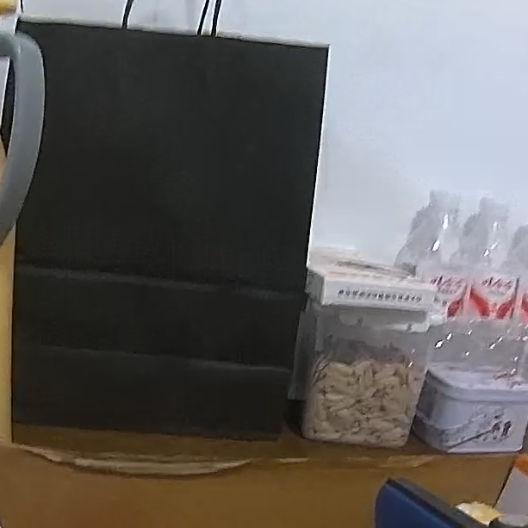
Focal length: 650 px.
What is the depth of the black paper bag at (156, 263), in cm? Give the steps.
Real size: about 32.4 cm
Opposite edges: (143, 432), (175, 32)
Size in the image = sqrt((175 - 143)^2 + (432 - 32)^2) = 401 px
Depth = focal length * real size / size in the image = 650 * 32.4 / 401 = 52.5 cm
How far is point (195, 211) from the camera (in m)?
0.496
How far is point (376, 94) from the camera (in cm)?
58.7
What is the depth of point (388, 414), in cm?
52.5
